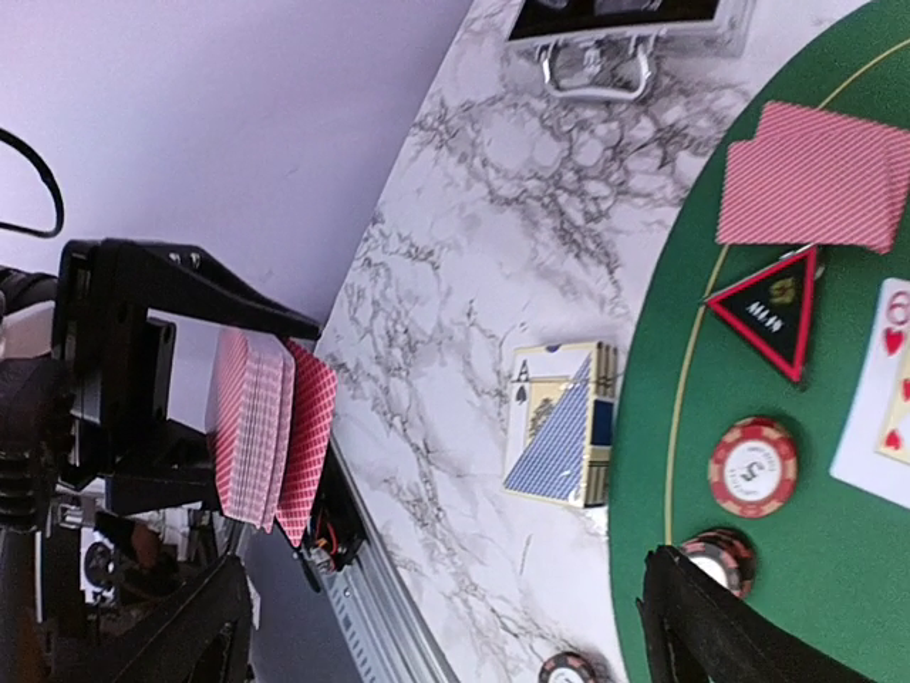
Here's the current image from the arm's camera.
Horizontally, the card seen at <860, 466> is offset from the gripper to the right.
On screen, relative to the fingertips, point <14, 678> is lower.
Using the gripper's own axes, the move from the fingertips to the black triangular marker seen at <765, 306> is 14.5 cm right, 1.8 cm up and 11.3 cm forward.
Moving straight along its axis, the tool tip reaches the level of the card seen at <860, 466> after 4.6 cm.
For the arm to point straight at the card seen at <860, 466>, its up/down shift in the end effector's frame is 2.4 cm down.
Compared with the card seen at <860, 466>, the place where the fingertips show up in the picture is lower.
